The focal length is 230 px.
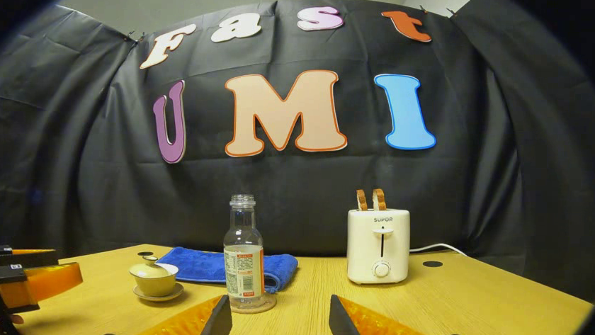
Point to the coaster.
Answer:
(252, 307)

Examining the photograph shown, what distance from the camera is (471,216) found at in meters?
0.569

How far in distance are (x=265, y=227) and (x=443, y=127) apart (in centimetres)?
68.6

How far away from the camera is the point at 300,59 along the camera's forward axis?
733 millimetres

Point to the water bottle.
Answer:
(244,253)

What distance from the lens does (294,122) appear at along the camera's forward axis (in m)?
0.674

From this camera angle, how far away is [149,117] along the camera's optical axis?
0.773 m

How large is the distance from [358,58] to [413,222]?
0.648 m

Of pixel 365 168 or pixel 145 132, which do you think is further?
pixel 145 132

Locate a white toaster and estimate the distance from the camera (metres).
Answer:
[379, 243], 0.396 metres

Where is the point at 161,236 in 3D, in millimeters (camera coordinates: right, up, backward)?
(-519, -282, -711)

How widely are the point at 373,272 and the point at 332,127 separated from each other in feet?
1.513

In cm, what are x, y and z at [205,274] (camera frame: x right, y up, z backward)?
(-20.4, -26.2, -41.6)

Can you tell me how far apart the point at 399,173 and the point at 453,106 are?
0.361m

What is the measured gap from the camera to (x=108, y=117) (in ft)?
2.592

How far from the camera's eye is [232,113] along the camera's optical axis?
0.717 metres

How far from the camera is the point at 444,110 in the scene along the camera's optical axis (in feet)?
2.069

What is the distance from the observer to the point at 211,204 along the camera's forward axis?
2.281 feet

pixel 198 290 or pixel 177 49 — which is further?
pixel 177 49

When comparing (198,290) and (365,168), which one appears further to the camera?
(365,168)
